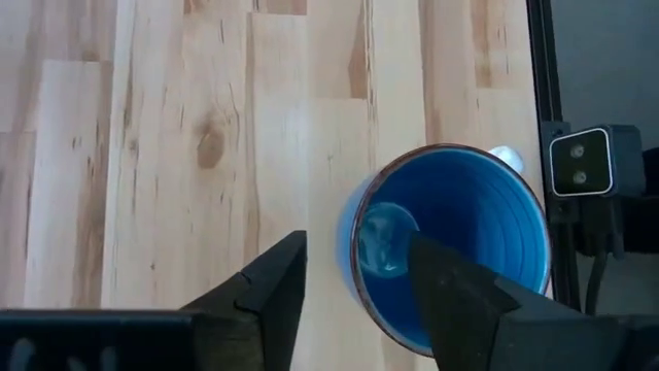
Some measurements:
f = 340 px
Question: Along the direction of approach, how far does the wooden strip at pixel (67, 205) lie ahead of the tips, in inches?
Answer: 3.9

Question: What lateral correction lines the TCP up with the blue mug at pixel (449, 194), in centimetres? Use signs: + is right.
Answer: 5.4

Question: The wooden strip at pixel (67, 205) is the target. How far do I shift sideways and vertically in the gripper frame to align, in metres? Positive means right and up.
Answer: -0.180, -0.027

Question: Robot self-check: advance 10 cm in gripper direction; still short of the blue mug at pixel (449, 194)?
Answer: no

